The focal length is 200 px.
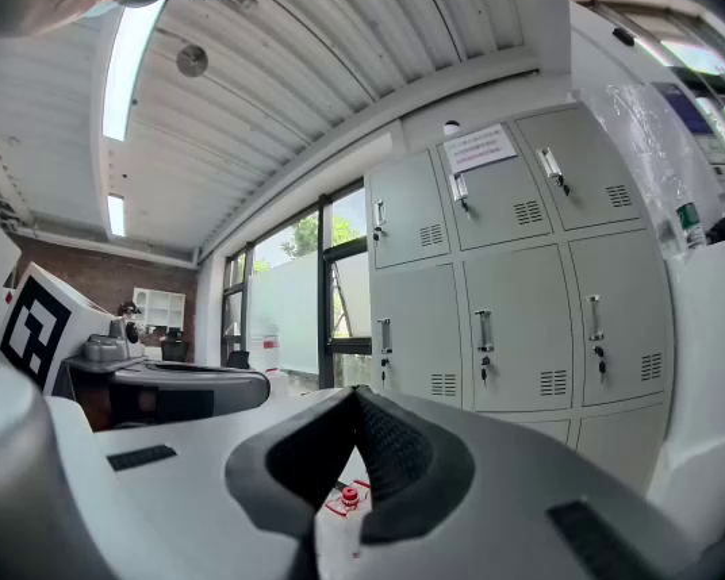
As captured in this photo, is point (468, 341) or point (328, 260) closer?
point (468, 341)

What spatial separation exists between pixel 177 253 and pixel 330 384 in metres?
4.09

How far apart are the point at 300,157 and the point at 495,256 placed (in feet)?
6.50

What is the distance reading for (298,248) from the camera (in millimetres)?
2285

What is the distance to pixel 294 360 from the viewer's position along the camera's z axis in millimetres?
2031

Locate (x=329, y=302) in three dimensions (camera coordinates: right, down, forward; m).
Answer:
(-0.299, 0.111, 1.821)

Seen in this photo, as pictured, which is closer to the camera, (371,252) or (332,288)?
(371,252)

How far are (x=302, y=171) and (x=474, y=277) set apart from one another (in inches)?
75.02

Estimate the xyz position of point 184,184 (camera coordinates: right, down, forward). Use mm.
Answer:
(-2120, -1255, 1795)

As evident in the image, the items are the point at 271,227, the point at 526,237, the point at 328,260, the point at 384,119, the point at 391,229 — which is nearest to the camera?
the point at 526,237

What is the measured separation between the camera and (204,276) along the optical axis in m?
3.29

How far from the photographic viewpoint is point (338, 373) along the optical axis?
1.78 metres

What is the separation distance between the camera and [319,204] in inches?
78.38

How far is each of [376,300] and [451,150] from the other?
588mm

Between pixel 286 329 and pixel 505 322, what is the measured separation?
6.936ft

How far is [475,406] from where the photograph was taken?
46.8 centimetres

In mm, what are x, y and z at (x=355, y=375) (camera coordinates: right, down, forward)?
(-64, 753, 1728)

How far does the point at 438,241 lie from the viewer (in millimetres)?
596

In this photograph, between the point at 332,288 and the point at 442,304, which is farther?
the point at 332,288

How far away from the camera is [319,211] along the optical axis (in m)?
1.97

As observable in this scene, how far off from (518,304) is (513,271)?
89 mm

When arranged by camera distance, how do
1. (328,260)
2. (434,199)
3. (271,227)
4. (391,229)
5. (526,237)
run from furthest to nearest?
1. (271,227)
2. (328,260)
3. (391,229)
4. (434,199)
5. (526,237)

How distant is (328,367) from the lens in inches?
67.07
